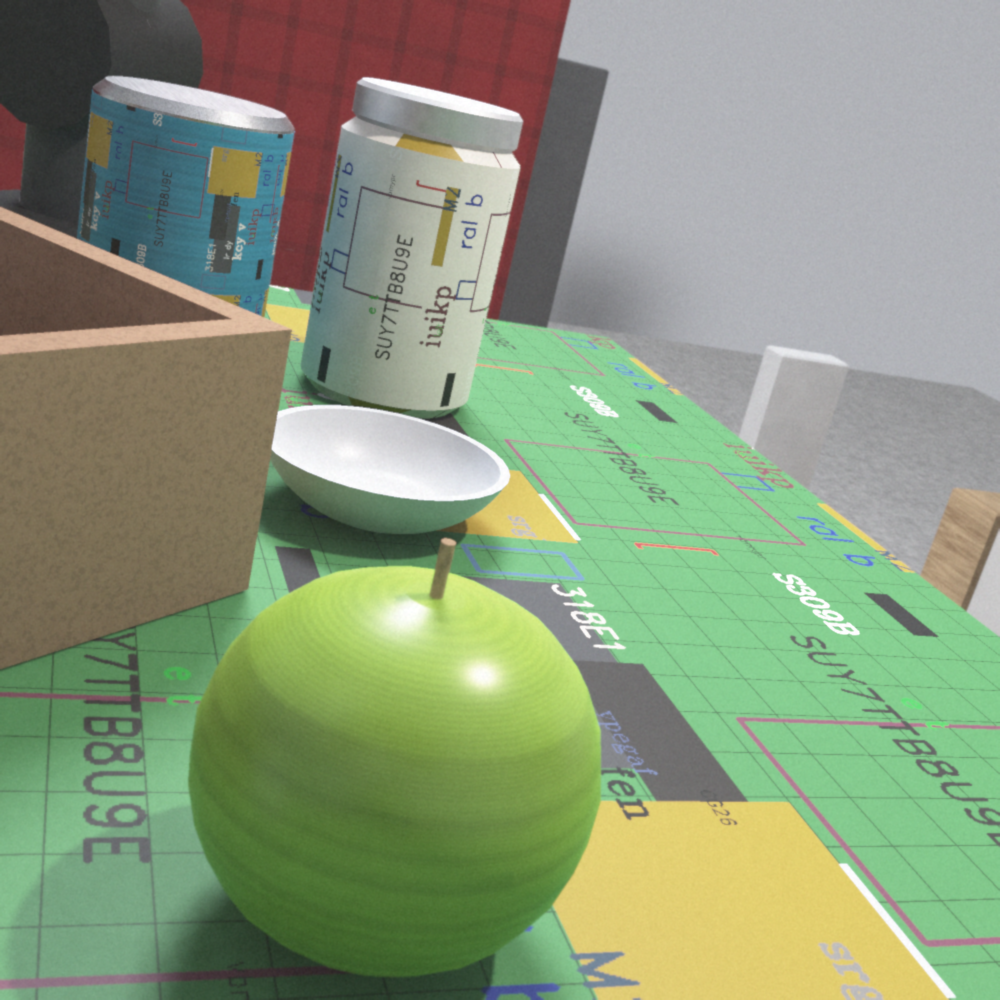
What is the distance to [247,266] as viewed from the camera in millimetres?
462

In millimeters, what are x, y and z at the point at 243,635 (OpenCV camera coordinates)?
(-44, 23, 211)

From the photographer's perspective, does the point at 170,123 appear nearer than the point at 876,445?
Yes

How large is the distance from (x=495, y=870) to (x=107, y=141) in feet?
1.111

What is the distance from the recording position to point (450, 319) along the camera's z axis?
1.658 ft

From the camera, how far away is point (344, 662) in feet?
0.631

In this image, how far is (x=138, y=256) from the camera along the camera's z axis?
1.457ft

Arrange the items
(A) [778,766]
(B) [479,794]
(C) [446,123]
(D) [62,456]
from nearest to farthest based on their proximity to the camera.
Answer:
1. (B) [479,794]
2. (D) [62,456]
3. (A) [778,766]
4. (C) [446,123]

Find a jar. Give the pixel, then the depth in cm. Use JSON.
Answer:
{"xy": [410, 249], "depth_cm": 48.8}

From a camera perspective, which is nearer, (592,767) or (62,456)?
(592,767)

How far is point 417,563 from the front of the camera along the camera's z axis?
0.385 meters

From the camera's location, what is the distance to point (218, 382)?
0.301 metres

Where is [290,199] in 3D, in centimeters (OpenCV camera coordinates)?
(-15.5, -22.2, 91.0)

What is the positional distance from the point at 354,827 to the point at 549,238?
2.608 m

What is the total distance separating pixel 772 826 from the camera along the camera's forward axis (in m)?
0.290

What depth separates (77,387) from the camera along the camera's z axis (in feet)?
0.871

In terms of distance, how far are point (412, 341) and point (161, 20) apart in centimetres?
20.3

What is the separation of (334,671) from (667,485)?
340mm
